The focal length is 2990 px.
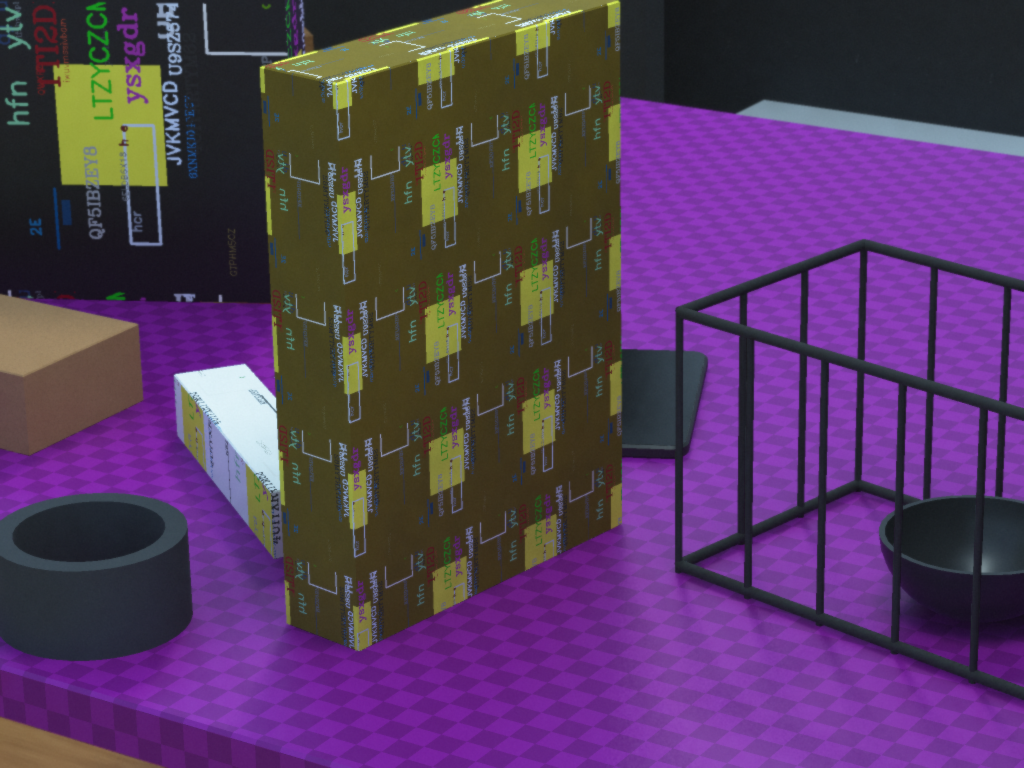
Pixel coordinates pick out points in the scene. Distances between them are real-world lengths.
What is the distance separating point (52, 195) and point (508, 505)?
546 millimetres

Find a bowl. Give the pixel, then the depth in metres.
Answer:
(951, 546), 1.538 metres

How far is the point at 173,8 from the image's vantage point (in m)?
1.896

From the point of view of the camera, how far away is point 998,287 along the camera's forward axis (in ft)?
6.449

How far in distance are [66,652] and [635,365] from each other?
480mm

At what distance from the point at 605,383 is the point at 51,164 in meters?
0.529

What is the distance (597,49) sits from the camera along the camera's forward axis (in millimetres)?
1503

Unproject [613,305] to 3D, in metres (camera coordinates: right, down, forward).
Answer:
(0.053, -0.041, 1.561)

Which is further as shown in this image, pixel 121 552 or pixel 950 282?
pixel 950 282

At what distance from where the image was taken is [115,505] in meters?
1.529

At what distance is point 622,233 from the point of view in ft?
6.850

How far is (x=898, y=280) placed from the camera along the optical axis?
1.983 metres

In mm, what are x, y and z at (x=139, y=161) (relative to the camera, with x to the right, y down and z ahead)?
(-241, -144, 1935)

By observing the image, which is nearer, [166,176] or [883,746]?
[883,746]

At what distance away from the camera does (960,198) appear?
215.1 cm

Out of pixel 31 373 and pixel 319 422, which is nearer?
pixel 319 422

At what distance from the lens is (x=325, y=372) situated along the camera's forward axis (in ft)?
4.681

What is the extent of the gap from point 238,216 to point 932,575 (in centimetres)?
64.7
